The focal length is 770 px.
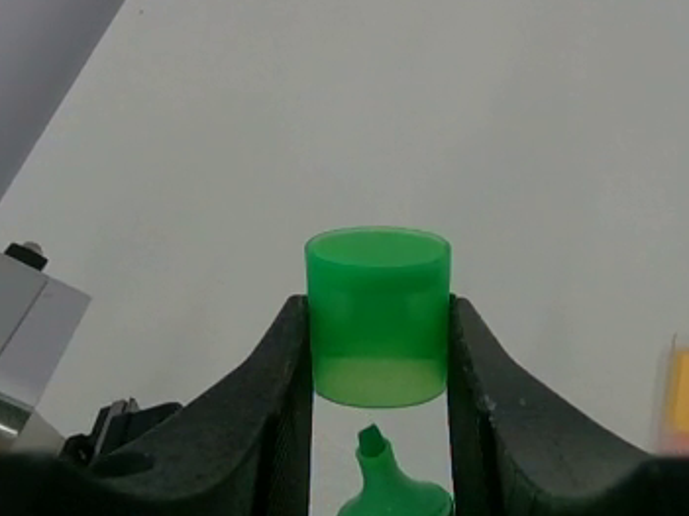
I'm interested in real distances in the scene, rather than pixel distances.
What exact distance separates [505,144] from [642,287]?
0.134 metres

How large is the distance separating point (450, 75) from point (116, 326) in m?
0.292

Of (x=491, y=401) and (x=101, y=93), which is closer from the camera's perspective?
(x=491, y=401)

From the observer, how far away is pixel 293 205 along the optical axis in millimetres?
538

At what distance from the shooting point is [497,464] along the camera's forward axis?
7.7 cm

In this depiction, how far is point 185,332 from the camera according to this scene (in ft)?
1.705

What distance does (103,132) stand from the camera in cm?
63.5

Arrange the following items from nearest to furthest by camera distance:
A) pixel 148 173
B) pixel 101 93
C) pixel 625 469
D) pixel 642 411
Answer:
pixel 625 469, pixel 642 411, pixel 148 173, pixel 101 93

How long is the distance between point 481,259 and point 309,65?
0.737 feet

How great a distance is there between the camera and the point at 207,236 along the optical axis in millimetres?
550

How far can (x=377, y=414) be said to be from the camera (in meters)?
0.450

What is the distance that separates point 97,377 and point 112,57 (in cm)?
29.7

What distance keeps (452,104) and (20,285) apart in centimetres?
41.8

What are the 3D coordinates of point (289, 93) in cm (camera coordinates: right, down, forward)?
(-4.2, -12.7, 58.8)

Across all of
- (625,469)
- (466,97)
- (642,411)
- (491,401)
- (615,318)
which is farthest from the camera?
(466,97)

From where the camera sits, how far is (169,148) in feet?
1.977

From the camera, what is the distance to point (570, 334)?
43.2cm

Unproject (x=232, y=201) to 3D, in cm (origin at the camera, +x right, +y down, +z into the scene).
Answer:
(-8.0, -4.1, 55.7)

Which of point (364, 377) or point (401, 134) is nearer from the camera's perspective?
point (364, 377)

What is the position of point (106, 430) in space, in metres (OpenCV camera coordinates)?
(-0.060, 0.044, 0.201)

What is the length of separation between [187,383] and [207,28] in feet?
1.034

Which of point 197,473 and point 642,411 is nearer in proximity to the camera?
point 197,473

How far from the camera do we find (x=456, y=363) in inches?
4.61
